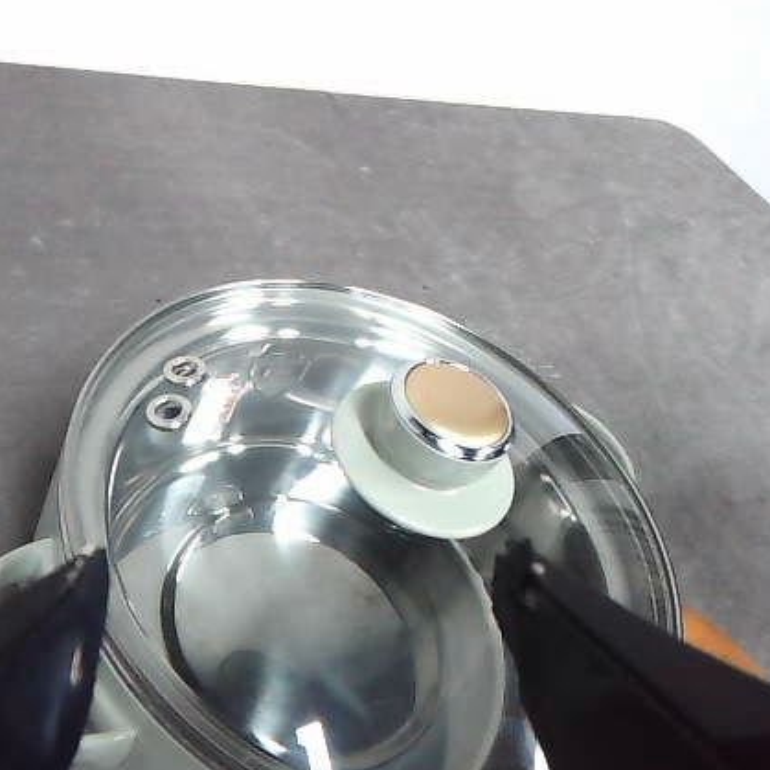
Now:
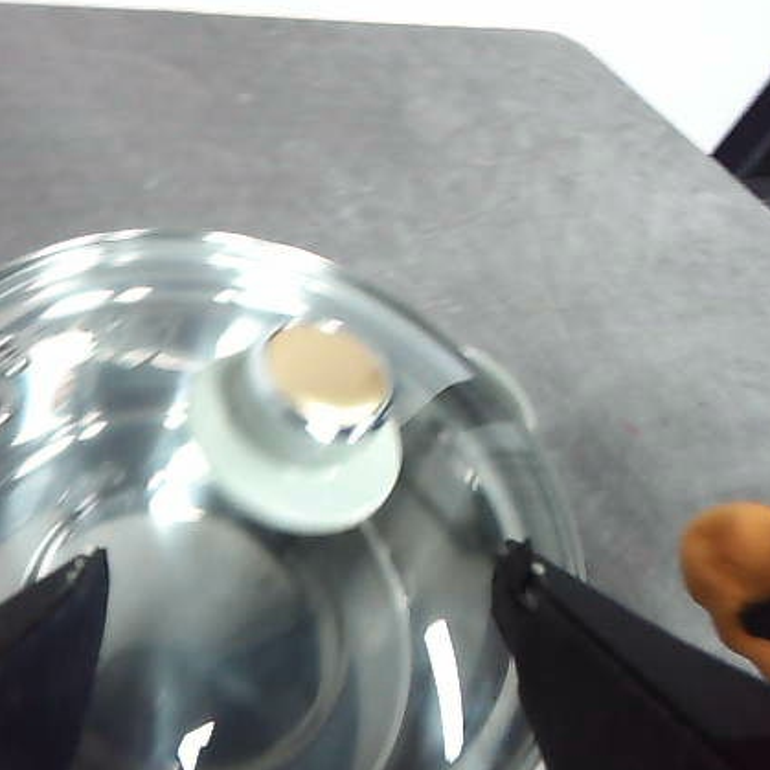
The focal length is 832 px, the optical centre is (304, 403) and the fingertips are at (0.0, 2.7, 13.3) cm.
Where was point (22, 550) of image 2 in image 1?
[168, 544]
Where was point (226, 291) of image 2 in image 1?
[365, 338]
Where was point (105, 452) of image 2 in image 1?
[243, 470]
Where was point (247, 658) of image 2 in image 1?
[352, 665]
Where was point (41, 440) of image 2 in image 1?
[195, 452]
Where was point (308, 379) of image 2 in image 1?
[439, 410]
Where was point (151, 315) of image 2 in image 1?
[295, 354]
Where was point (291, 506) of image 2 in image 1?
[416, 518]
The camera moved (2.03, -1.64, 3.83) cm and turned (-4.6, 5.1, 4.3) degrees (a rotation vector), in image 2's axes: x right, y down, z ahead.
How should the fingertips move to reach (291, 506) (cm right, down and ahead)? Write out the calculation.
In image 1: (416, 518)
Lens distortion: small
Corrected for the turn = (416, 518) rotated by (4.6, -5.1, -4.3) degrees = (346, 444)
Shift in y = 444 - 506 = -62 px
Pixels from centre = 444 - 403 = 41 px
Depth = (focal length * move down - pixels from centre * move ahead) / shift = (832 * (-1.64) - 41 * 3.83) / (-62) = (-1364.48 - 157.03) / (-62) = -1521.51 / (-62) = 24.5 cm
Right of the camera = (x - centre x) * depth / focal length = (291 - 304) * 24.5 / 832 = -0.4 cm
Down from the camera = (y - centre y) * depth / focal length = (506 - 403) * 24.5 / 832 = 3.0 cm
Offset = (right, down, depth) - fingertips = (-0.4, 3.0, 24.5) - (0.0, 2.7, 13.3) = (-0.4, 0.3, 11.2) cm
Between the fingers? no
